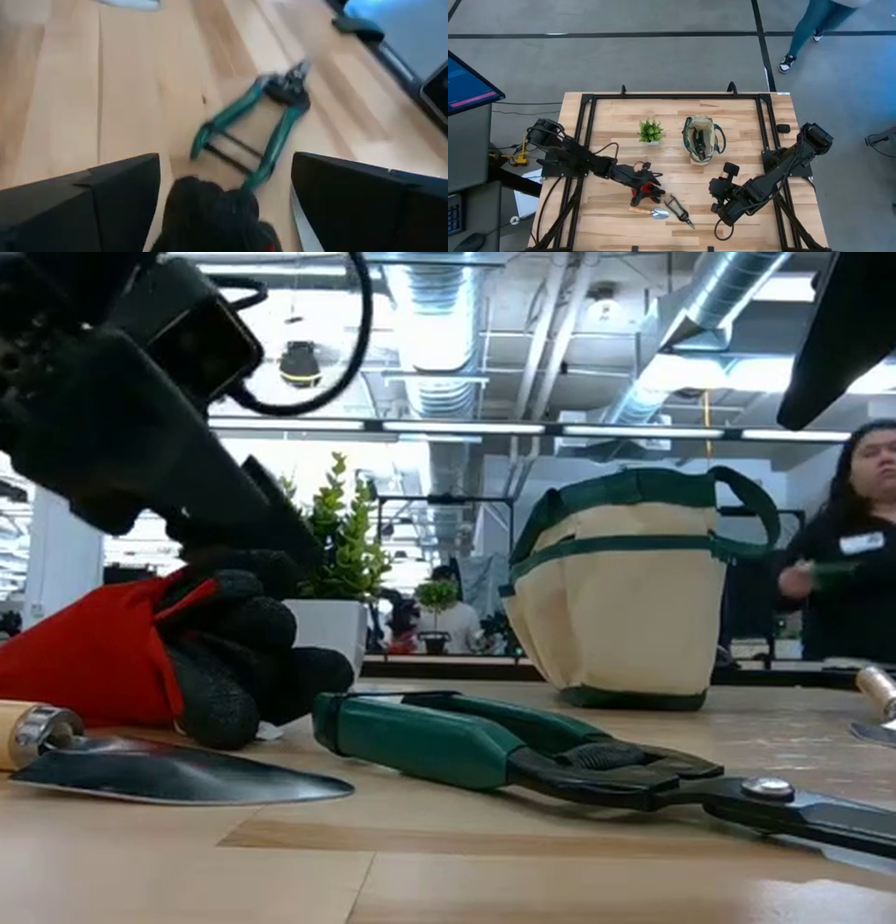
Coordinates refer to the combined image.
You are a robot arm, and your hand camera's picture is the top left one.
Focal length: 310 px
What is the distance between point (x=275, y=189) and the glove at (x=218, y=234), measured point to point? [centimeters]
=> roughly 9.3 cm
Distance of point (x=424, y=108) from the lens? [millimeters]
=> roughly 283 mm
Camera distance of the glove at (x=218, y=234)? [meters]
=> roughly 0.113 m
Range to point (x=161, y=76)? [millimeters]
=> roughly 241 mm
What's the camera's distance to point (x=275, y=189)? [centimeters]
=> roughly 19.9 cm
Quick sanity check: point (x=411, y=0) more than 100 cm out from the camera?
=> yes
